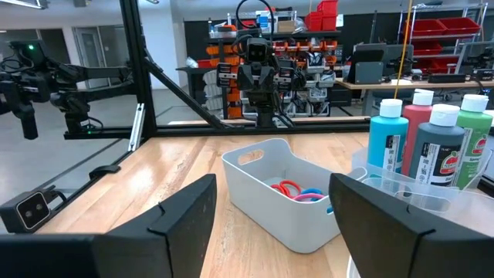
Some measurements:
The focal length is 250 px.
Question: How long is the bottle at (388, 123) physically?
Answer: approximately 9.8 cm

Question: How far away from the viewer does the bottle at (388, 123) sit?
Answer: approximately 34.6 cm

